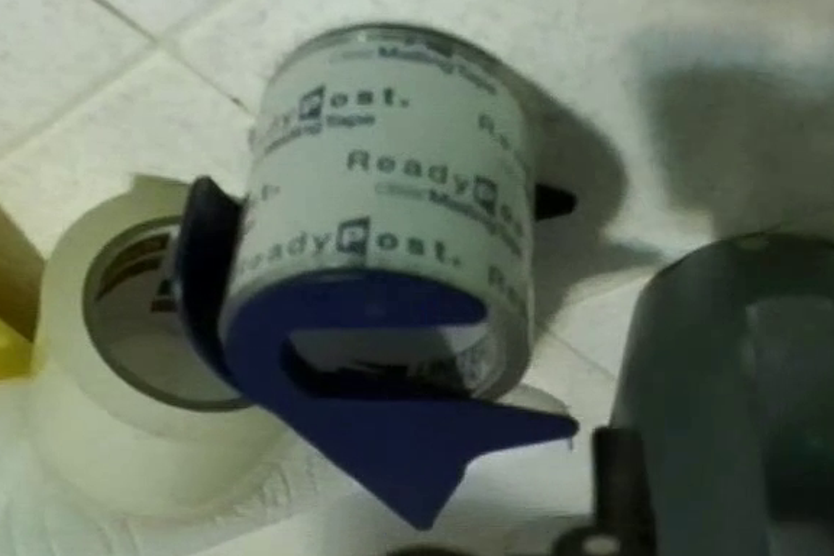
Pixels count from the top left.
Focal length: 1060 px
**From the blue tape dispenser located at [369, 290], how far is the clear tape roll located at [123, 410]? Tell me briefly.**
I get 64 millimetres.

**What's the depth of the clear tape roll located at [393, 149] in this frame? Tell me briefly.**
Around 169 millimetres.

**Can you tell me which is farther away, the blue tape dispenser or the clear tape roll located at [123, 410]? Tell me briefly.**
It would be the clear tape roll.

